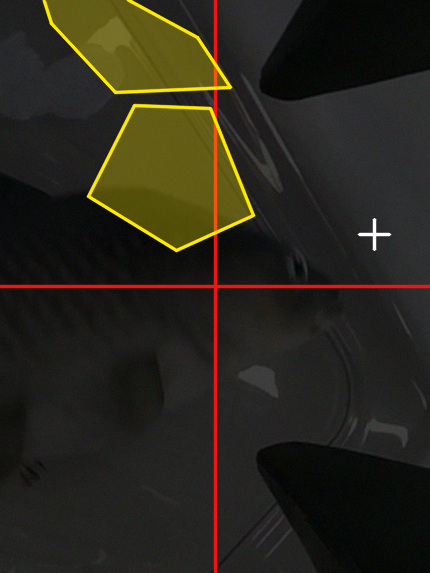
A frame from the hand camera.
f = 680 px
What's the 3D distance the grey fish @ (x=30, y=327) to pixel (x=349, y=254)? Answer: 138 millimetres
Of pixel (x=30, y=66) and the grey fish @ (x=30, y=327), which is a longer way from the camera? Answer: pixel (x=30, y=66)
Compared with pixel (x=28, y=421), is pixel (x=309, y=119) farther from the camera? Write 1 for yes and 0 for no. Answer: 1
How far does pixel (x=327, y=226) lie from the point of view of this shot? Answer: 238 millimetres
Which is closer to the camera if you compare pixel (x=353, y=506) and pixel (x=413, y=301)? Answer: pixel (x=353, y=506)
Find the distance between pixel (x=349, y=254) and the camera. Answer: 242 millimetres
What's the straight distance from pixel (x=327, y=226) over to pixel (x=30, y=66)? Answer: 113 millimetres
